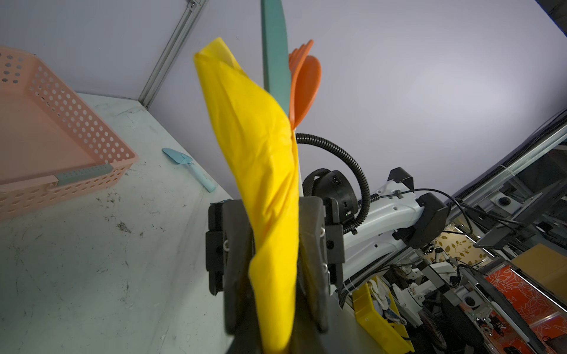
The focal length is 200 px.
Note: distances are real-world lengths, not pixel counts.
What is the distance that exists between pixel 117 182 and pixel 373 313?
855 mm

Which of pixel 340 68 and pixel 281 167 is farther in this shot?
pixel 340 68

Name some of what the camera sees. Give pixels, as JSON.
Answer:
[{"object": "orange spoon", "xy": [305, 88]}]

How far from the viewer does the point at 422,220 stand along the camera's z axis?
320 mm

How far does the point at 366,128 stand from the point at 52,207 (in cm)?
75.1

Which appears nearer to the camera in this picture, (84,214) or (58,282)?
(58,282)

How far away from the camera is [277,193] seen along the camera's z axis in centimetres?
6.7

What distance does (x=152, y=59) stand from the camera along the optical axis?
0.674 meters

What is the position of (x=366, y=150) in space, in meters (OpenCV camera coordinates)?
(0.293, -0.075, 0.658)

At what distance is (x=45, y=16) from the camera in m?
0.408

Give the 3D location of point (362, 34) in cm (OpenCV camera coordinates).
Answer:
(24.9, -38.6, 58.5)

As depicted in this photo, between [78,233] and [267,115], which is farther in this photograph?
[78,233]

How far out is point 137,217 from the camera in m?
0.414

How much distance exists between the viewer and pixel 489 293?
490 millimetres

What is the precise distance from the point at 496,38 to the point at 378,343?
95.2cm

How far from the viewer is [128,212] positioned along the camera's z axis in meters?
0.407

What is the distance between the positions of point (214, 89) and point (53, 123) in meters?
0.578

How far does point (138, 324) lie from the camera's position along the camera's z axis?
30.0 cm
